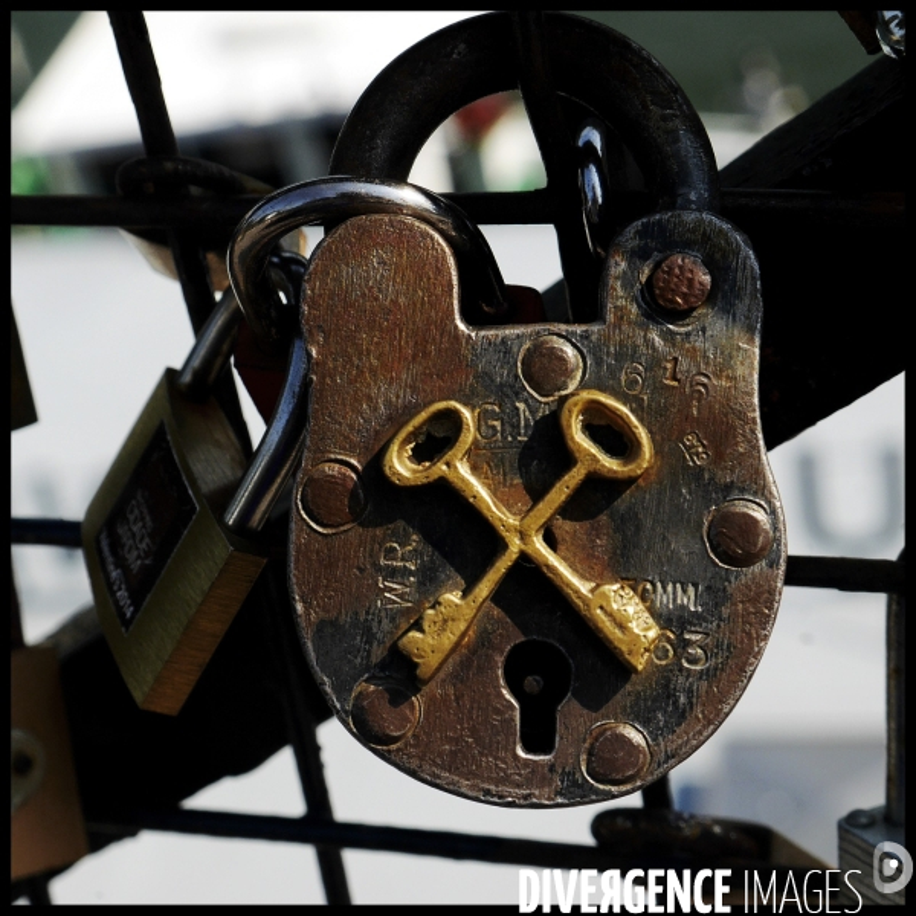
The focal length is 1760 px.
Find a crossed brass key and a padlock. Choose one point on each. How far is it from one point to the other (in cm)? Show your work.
Crossed brass key: at (524, 528), depth ≈ 21.8 cm
Padlock: at (528, 467), depth ≈ 22.1 cm
Difference in the image plane ≈ 0.8 cm
Depth difference = 22.1 - 21.8 = 0.3 cm
Straight-line distance = sqrt(difference in the image plane^2 + depth difference^2) = sqrt(0.8^2 + 0.3^2) = 0.9 cm
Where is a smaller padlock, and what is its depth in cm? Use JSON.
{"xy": [177, 527], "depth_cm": 26.9}
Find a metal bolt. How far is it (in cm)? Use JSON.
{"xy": [383, 713], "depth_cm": 22.2}
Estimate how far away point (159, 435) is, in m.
0.284
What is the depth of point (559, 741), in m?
0.222
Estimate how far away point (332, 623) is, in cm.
22.4
